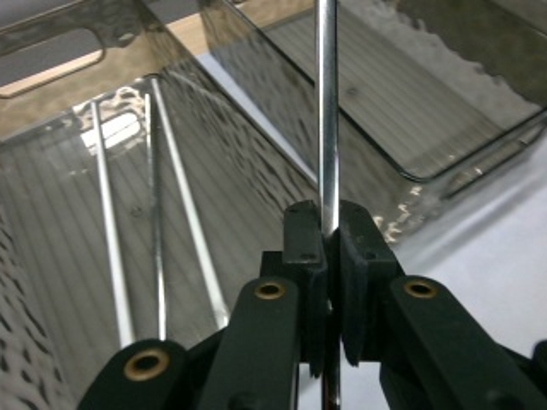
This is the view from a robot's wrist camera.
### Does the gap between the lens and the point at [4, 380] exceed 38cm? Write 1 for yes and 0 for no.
0

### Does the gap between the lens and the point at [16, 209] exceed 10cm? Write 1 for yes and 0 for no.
1

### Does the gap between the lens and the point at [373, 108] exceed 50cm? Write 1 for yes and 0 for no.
0

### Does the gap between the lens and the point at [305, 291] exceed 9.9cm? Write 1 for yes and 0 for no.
0

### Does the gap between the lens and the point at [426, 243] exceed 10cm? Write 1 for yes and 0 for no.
1

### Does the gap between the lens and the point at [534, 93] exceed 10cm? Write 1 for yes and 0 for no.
1

